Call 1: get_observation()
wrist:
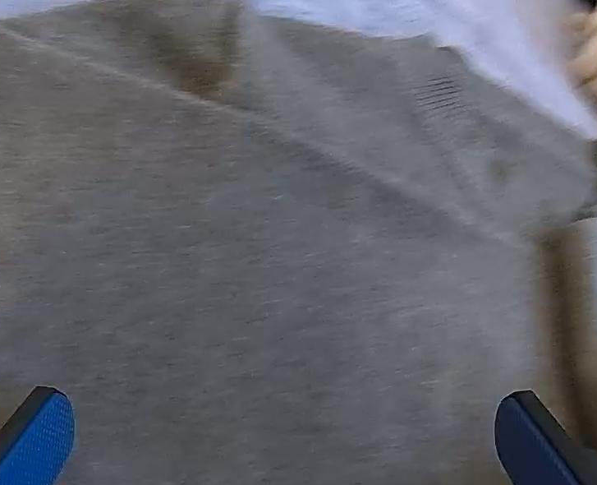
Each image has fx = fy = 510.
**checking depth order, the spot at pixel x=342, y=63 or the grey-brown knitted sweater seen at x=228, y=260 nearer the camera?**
grey-brown knitted sweater seen at x=228, y=260

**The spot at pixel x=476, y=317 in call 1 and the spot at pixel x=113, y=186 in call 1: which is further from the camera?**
spot at pixel x=476, y=317 in call 1

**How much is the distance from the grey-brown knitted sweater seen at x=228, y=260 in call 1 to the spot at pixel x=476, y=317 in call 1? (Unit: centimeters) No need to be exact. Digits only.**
10

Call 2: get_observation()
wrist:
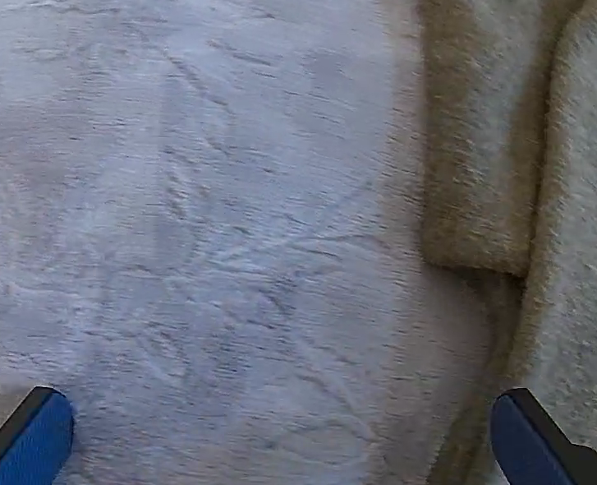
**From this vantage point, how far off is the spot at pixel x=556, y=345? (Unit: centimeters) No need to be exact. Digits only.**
14

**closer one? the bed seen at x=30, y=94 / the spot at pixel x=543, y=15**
bed seen at x=30, y=94

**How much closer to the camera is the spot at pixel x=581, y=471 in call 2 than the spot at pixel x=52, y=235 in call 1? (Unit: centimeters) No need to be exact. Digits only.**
5

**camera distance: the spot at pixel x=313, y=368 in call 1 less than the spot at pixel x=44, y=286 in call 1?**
no

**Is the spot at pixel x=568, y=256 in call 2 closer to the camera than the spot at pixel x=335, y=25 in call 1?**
yes

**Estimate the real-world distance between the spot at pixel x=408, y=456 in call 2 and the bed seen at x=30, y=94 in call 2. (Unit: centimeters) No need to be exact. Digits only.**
15

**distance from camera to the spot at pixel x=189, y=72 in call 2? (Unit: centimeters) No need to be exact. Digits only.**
14

